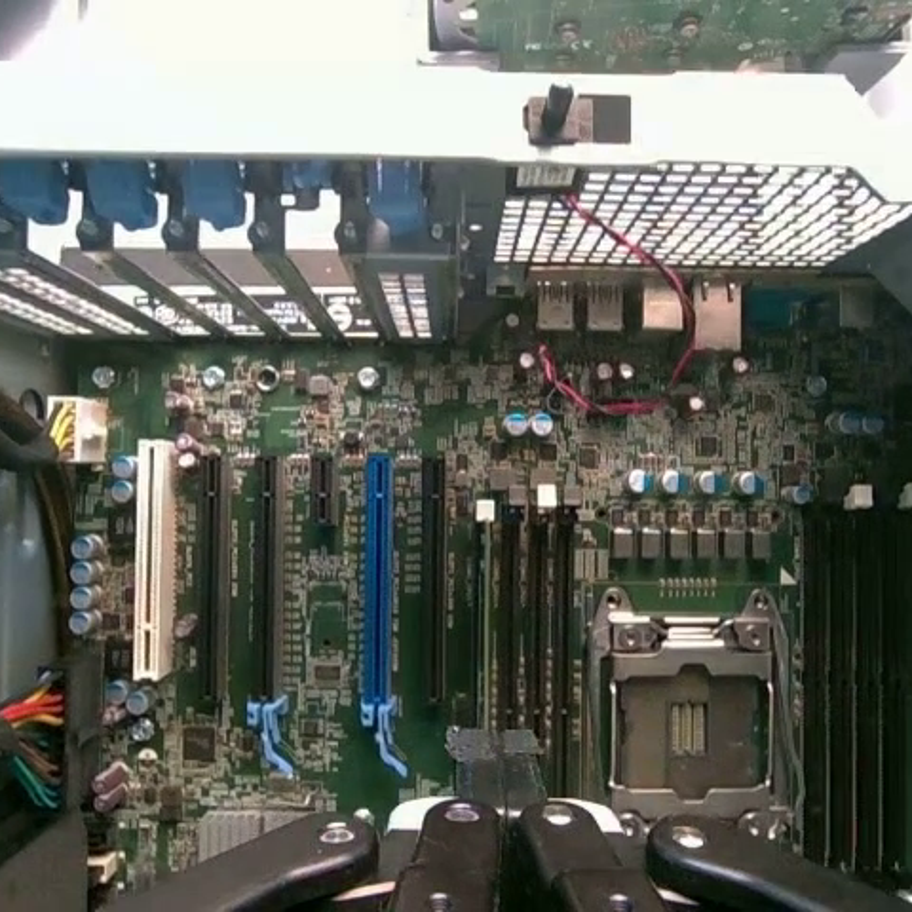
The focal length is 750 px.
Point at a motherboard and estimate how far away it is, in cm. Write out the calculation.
Position in the image: (352, 551)
Edge pixels: (79, 608), (803, 556)
Size in pixels = √((803 − 79)² + (608 − 556)²) = 726 px
True size ≈ 27.1 cm
Depth = focal length × true size / size in pixels = 750 × 27.1 / 726 = 28.0 cm
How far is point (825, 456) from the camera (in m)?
0.285
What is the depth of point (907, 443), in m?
0.286
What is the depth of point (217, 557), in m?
0.272
